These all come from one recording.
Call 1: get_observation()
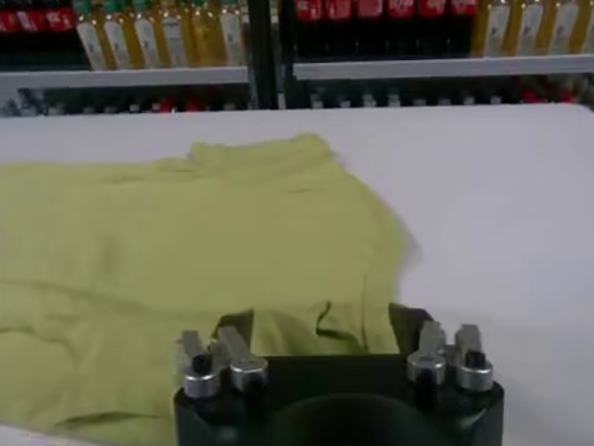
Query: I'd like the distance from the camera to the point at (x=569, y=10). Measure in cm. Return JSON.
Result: {"answer_cm": 90}
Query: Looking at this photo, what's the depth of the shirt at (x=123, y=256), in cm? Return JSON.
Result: {"answer_cm": 34}
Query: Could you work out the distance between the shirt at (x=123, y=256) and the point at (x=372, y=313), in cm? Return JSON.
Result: {"answer_cm": 21}
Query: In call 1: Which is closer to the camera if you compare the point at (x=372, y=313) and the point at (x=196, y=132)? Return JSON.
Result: {"answer": "point at (x=372, y=313)"}
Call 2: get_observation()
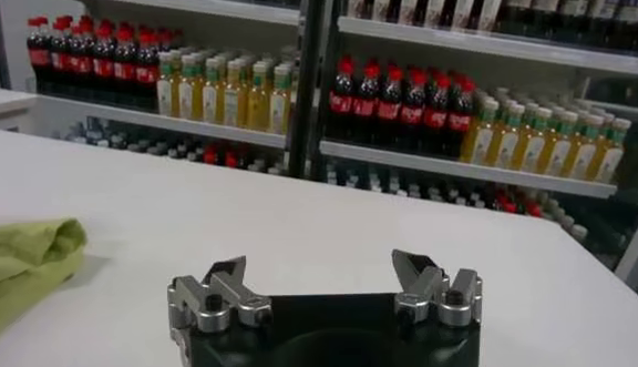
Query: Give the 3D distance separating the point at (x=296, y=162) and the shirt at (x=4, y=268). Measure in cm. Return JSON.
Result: {"answer_cm": 78}
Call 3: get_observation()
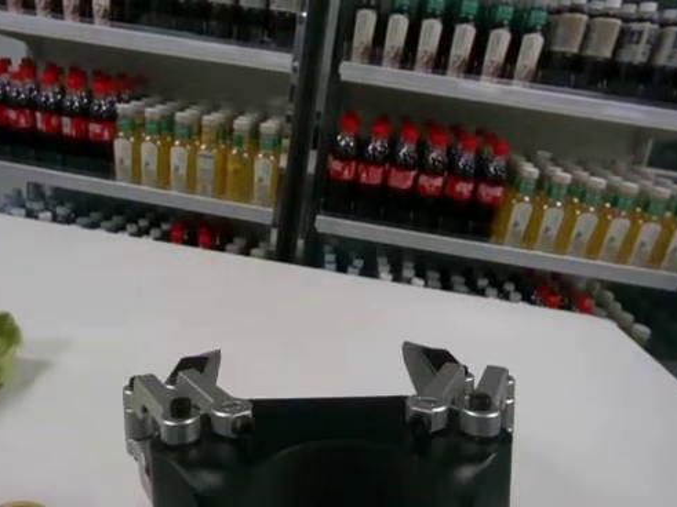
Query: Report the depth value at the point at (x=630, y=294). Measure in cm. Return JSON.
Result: {"answer_cm": 134}
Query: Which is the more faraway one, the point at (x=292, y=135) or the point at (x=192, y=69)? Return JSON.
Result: {"answer": "point at (x=192, y=69)"}
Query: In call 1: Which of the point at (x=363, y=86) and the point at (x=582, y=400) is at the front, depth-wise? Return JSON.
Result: {"answer": "point at (x=582, y=400)"}
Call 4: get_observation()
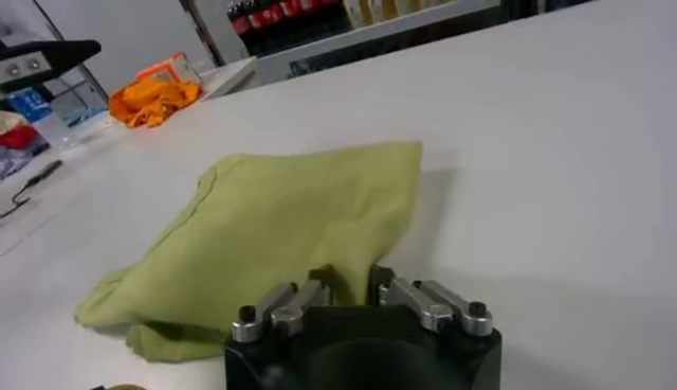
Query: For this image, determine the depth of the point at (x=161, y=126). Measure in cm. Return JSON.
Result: {"answer_cm": 77}
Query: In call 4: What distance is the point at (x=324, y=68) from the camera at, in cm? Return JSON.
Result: {"answer_cm": 136}
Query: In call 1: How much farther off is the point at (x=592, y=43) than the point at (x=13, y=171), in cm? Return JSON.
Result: {"answer_cm": 45}
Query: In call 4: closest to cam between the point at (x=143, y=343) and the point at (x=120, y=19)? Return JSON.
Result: {"answer": "point at (x=143, y=343)"}
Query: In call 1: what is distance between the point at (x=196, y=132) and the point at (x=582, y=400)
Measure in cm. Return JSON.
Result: {"answer_cm": 48}
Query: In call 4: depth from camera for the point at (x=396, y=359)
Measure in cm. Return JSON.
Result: {"answer_cm": 14}
